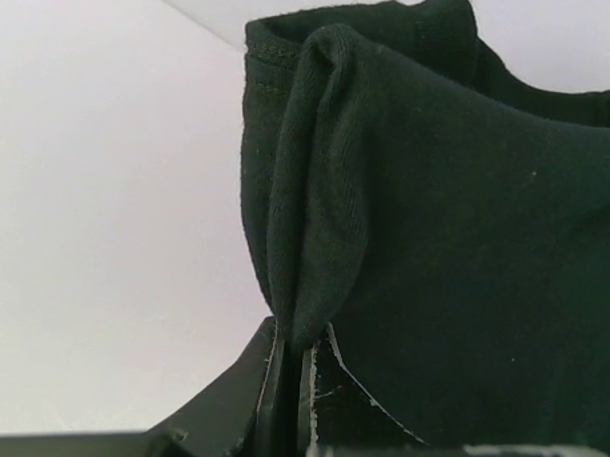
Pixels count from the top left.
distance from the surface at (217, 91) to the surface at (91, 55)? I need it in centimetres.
approx 9.1 centimeters
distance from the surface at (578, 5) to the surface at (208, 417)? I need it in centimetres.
approx 25.0 centimeters
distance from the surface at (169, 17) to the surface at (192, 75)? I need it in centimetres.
approx 4.1 centimeters
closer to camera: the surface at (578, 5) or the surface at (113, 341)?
The nearer one is the surface at (578, 5).
